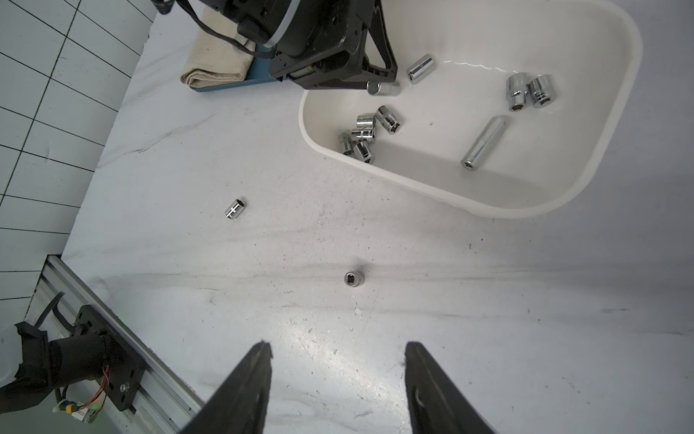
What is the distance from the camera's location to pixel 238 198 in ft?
1.168

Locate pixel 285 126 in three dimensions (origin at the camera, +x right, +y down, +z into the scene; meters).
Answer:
(-0.076, -0.121, 0.347)

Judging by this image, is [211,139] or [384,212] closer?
[384,212]

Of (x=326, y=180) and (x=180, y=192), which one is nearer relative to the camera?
(x=326, y=180)

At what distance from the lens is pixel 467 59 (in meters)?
0.258

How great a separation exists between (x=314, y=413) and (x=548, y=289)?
0.252 metres

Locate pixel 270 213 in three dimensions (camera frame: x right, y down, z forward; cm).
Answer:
(-9.2, -0.4, 32.9)

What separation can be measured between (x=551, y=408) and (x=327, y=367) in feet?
0.638

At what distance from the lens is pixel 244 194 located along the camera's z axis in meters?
0.354

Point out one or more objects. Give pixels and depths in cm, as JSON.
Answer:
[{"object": "beige cloth", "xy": [214, 60], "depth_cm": 39.7}, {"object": "white tabletop", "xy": [488, 300], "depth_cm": 22.0}]

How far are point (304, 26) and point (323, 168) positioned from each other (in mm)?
160

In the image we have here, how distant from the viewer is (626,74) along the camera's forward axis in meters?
0.157

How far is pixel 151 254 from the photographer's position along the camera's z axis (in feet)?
1.333

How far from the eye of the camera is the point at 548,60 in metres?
0.221

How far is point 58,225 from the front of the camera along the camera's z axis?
52.8 centimetres

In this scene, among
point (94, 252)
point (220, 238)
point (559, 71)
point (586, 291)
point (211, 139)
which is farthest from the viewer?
point (94, 252)

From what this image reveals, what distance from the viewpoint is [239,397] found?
0.220 ft

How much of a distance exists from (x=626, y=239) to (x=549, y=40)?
0.538ft
